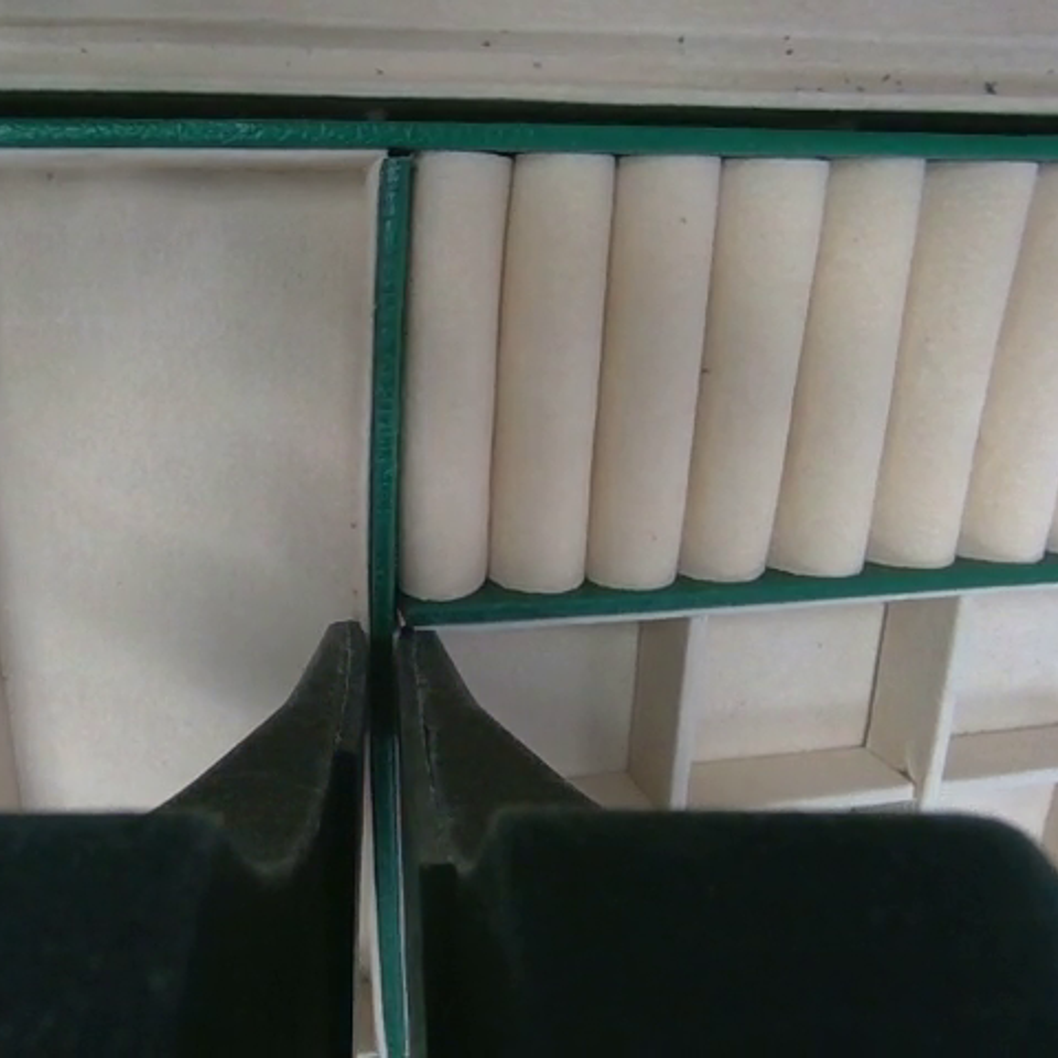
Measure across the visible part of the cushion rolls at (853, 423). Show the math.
Real size ≈ 6.3 cm
Edges: (852, 575), (857, 160)
Size in pixels = sqrt((857 - 852)^2 + (575 - 160)^2) = 415 px
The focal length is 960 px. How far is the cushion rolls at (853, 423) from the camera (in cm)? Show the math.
Depth = focal length * real size / size in pixels = 960 * 6.3 / 415 = 14.6 cm
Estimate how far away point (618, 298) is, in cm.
13.6
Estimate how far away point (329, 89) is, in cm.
12.2
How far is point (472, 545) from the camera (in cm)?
14.3
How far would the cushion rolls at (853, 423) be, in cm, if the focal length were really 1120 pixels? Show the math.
Depth = focal length * real size / size in pixels = 1120 * 6.3 / 415 = 17.0 cm
